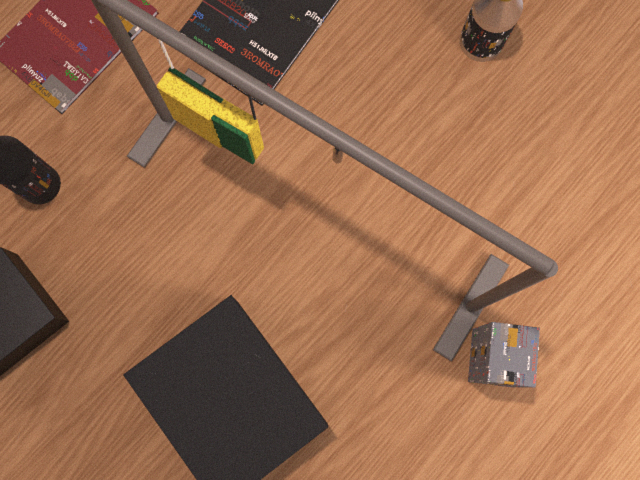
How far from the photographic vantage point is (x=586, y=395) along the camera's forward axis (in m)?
1.113

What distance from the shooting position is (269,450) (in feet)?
3.291

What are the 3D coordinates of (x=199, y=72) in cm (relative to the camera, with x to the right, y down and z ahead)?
(-18.0, -25.0, 119.5)

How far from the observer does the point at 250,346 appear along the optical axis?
1026mm

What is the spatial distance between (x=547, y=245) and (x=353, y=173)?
0.297 metres

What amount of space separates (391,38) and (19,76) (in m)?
0.554

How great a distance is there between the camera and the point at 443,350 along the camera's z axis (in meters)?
1.112

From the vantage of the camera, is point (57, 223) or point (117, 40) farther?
point (57, 223)

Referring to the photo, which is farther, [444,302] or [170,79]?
[444,302]

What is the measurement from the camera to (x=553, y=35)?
1.208 metres

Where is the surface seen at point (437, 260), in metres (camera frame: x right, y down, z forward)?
(0.168, 0.029, 1.146)

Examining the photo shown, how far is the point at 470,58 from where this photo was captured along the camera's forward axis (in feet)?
3.936

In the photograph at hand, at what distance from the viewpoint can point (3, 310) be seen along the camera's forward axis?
106.8cm

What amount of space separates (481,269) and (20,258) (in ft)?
2.148

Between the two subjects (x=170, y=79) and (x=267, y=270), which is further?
(x=267, y=270)

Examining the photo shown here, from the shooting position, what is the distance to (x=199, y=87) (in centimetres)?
89.0

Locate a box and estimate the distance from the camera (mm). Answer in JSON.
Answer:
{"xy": [504, 355], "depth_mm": 993}

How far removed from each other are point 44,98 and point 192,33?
0.777ft
